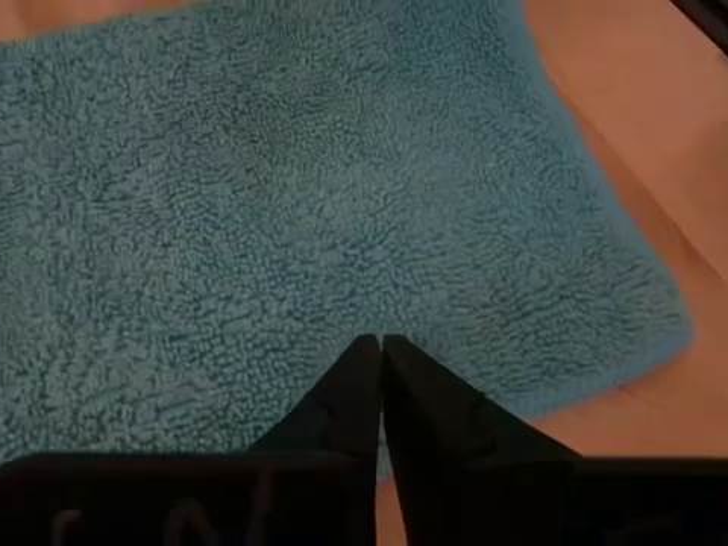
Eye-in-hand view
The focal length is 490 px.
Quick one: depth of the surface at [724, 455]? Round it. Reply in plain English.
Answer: Seen from the camera, the surface at [724, 455] lies at a depth of 12 centimeters.
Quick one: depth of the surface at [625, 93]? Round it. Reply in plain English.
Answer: Seen from the camera, the surface at [625, 93] lies at a depth of 16 centimeters.
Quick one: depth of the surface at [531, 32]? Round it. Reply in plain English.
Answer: Seen from the camera, the surface at [531, 32] lies at a depth of 17 centimeters.
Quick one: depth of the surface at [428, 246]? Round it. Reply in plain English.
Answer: Seen from the camera, the surface at [428, 246] lies at a depth of 13 centimeters.
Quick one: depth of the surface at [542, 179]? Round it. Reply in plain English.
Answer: Seen from the camera, the surface at [542, 179] lies at a depth of 14 centimeters.
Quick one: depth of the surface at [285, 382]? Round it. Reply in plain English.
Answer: Seen from the camera, the surface at [285, 382] lies at a depth of 12 centimeters.
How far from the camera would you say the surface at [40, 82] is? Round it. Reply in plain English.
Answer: The camera's distance to the surface at [40, 82] comes out to 15 centimeters.
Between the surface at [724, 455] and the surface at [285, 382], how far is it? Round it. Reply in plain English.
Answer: The surface at [724, 455] lies at a distance from the surface at [285, 382] of about 11 centimeters.
